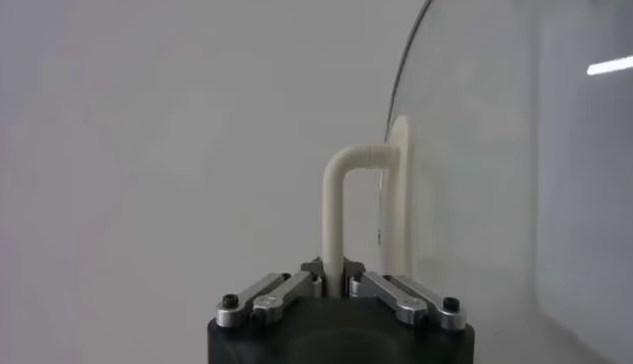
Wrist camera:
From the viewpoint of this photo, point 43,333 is 61.8 cm away.
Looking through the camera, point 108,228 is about 59.6 cm away.
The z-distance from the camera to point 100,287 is 60.5 cm.
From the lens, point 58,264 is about 60.5 cm away.
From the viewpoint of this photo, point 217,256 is 59.1 cm away.
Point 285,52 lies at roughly 55.9 cm from the camera.
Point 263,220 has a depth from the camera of 58.2 cm.
